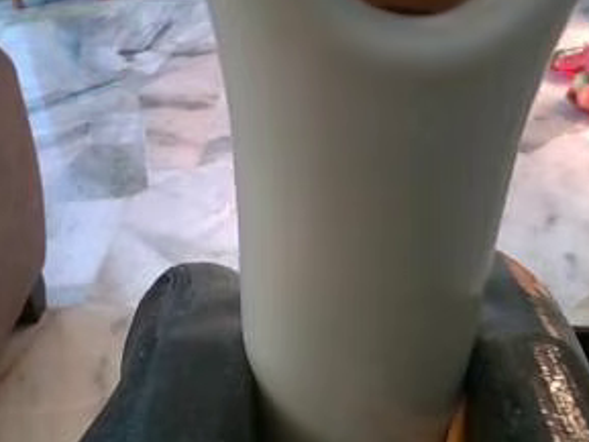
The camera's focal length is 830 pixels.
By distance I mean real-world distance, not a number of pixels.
The distance of pixel (292,259) from pixel (312,390) is about thirteen millimetres.
From the viewpoint of this photo, pixel (292,259) is sixty-four millimetres away.
Pixel (312,390) is at a depth of sixty-nine millimetres.
The image puts pixel (329,428) at a depth of seventy-one millimetres.
In this image, the depth of pixel (418,426) is roughly seventy-two millimetres.
The z-distance from the camera to pixel (482,255) is sixty-seven millimetres.
Along the camera's viewing axis, pixel (245,157) is sixty-four millimetres out.
Straight-line distance, pixel (482,255) to pixel (249,328): twenty-one millimetres.
